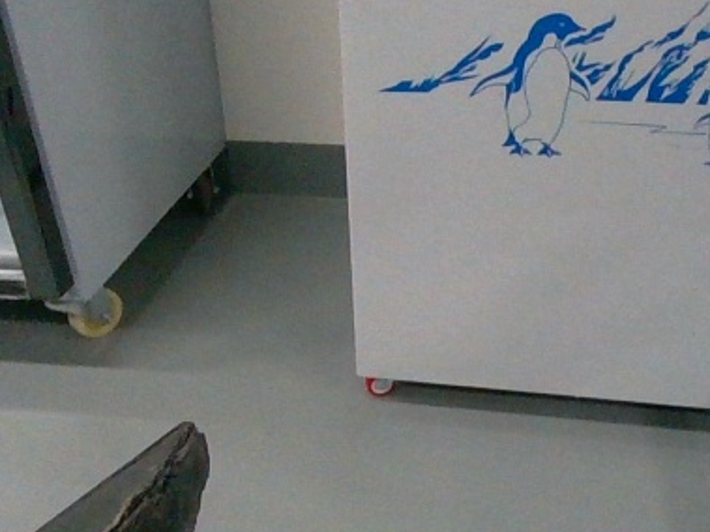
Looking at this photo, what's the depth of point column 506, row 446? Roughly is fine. 80cm
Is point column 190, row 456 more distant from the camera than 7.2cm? Yes
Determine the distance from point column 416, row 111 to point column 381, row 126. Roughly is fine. 4cm
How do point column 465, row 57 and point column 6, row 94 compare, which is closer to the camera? Point column 465, row 57
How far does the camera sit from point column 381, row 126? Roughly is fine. 67cm
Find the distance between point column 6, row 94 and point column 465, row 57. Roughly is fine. 46cm
